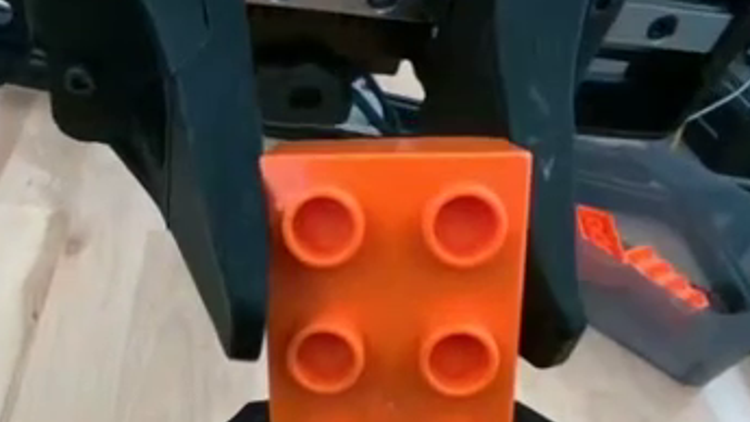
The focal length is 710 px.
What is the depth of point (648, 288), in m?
0.45
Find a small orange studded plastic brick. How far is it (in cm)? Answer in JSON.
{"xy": [398, 212], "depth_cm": 8.2}
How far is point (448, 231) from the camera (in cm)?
8.2
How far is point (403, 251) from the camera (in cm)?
8.3
